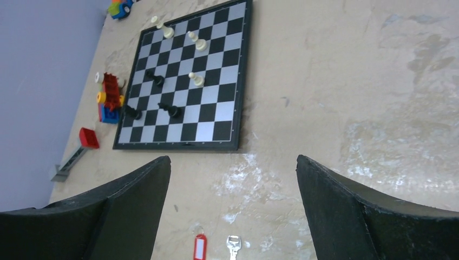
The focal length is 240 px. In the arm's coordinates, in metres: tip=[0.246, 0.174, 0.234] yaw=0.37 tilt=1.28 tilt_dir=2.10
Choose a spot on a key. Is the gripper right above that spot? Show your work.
Key: pixel (233, 240)
Going straight down, the gripper lands at: (308, 210)
Error right in the image ~ -0.120 m
Error up in the image ~ -0.038 m
Image right, in the arm's axes = (cos(yaw), sin(yaw)) = (cos(0.37), sin(0.37)) = (0.932, 0.362)
Image up, in the arm's axes = (-sin(yaw), cos(yaw)) = (-0.362, 0.932)
Move = error right * image right + error up * image up = -0.120 * (0.932, 0.362) + (-0.038) * (-0.362, 0.932) = (-0.098, -0.079) m
Goal = tip + move = (0.246, 0.174) + (-0.098, -0.079) = (0.148, 0.095) m
Distance to move = sqrt((-0.098)**2 + (-0.079)**2) = 0.126 m
Lined up (within 0.02 m)? 0.126 >= 0.02, so no
